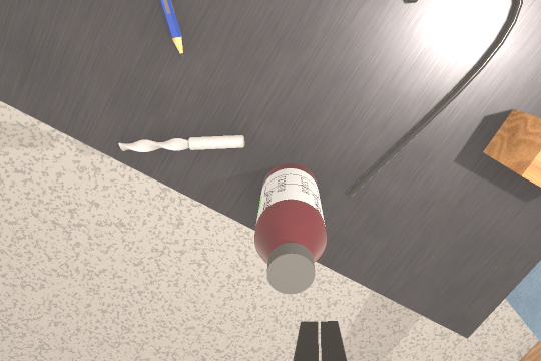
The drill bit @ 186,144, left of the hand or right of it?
left
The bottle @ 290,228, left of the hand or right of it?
left
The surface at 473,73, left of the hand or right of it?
right
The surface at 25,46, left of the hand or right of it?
left
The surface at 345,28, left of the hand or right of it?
right
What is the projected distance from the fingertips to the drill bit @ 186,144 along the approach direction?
19.8 centimetres
